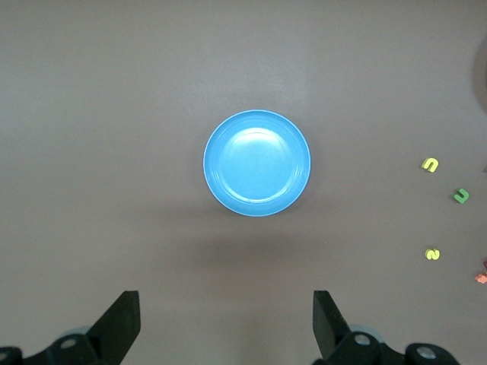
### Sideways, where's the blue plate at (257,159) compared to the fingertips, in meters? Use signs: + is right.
+0.032

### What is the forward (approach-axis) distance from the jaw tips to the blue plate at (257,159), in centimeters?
40.4

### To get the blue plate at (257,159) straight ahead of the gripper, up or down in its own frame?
up

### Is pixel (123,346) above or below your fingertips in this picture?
below

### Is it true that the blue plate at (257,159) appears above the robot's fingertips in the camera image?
yes

